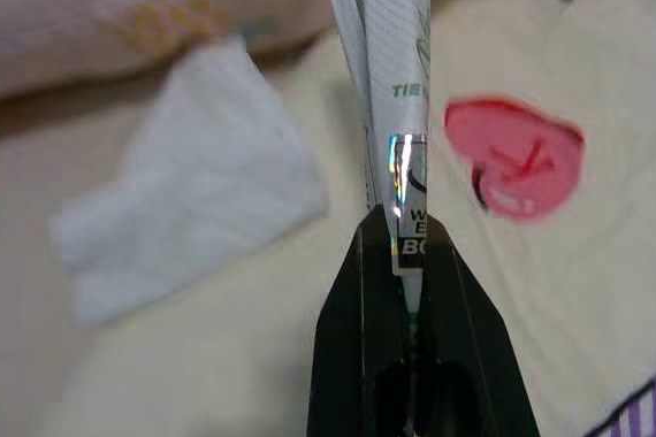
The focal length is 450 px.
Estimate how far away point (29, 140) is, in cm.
25.2
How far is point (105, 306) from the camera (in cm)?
15.6
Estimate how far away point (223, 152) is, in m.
0.18
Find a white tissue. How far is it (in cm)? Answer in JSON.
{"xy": [216, 179], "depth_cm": 17.1}
